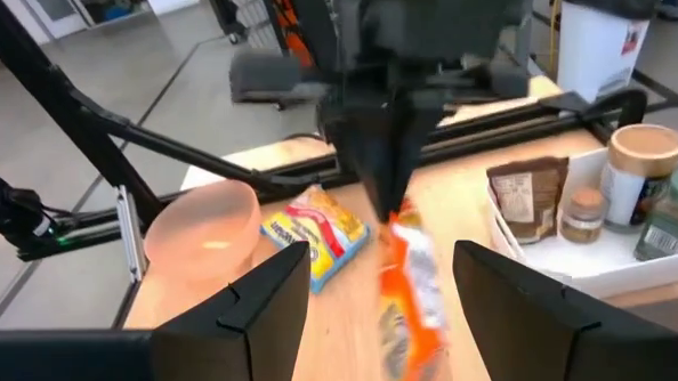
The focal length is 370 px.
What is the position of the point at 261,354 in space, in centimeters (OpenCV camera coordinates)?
(-1.4, 2.9, 6.5)

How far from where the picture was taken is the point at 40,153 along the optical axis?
309.4 cm

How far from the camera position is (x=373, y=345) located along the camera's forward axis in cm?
40.1

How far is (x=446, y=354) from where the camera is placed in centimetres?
37.4

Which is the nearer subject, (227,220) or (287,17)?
(227,220)

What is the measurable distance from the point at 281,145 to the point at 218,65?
11.236 ft

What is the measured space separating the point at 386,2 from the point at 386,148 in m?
0.079

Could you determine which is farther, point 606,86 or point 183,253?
point 606,86

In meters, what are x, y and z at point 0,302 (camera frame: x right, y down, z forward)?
(-1.759, 0.584, 1.931)

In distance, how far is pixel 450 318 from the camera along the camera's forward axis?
400mm

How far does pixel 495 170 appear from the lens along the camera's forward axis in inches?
15.15

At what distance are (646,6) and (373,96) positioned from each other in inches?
82.40

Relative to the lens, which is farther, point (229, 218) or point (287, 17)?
point (287, 17)

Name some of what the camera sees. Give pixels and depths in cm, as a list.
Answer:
- orange bag [418,298]: 19.8 cm

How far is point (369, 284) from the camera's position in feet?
1.511

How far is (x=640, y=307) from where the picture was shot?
1.160 ft

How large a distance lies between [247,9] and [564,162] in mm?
2429

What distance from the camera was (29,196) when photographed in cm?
67.0
